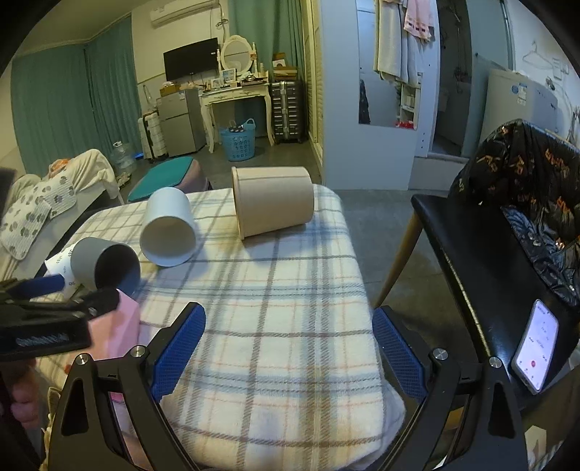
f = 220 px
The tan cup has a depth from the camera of 23.2 centimeters.
